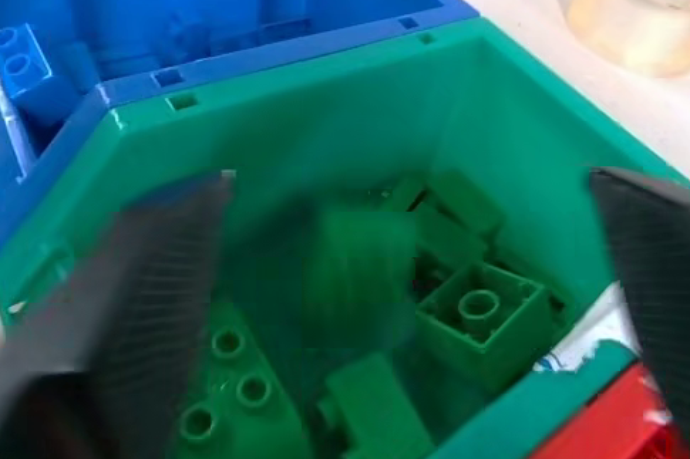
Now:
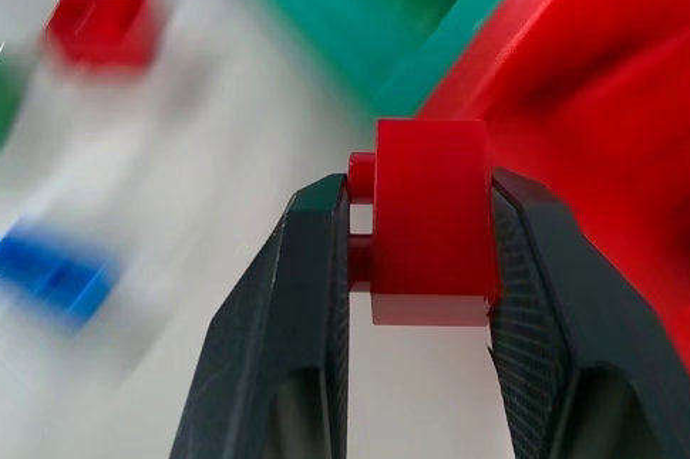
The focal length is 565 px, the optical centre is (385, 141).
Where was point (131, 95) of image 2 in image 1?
out of view
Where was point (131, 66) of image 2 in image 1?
out of view
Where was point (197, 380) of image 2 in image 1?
on the gripper
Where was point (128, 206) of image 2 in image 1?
out of view
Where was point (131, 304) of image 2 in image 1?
out of view
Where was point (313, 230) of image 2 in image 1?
on the gripper
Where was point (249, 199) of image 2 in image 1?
out of view
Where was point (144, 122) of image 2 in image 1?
out of view
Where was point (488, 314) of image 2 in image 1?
on the gripper
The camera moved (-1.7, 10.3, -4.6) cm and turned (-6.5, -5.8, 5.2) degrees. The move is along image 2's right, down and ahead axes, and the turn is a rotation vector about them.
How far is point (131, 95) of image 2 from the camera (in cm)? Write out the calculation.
Same point in image 1: out of view, so can't triangulate
Estimated depth ≈ 21.6 cm
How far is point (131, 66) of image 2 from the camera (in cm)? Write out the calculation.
Same point in image 1: out of view, so can't triangulate
Estimated depth ≈ 21.4 cm
